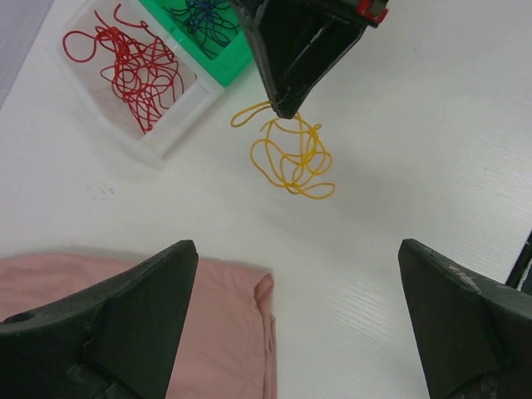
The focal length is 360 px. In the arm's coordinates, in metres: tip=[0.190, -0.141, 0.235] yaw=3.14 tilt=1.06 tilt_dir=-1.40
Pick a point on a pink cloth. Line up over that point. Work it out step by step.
Pink cloth: pixel (226, 357)
Where the gripper would land: (368, 251)
Offset right in the image ~ -0.151 m
Offset up in the image ~ -0.109 m
Image right, in the arm's axes = (cos(yaw), sin(yaw)) = (cos(3.14), sin(3.14)) = (-1.000, 0.002)
Image up, in the arm's axes = (-sin(yaw), cos(yaw)) = (-0.002, -1.000)
Move = offset right * image right + offset up * image up = -0.151 * (-1.000, 0.002) + (-0.109) * (-0.002, -1.000) = (0.151, 0.109) m
Goal = tip + move = (0.190, -0.141) + (0.151, 0.109) = (0.341, -0.032) m
Length of the move = sqrt(0.151**2 + 0.109**2) = 0.186 m
Lined up before the move (within 0.02 m)? 0.186 >= 0.02, so no
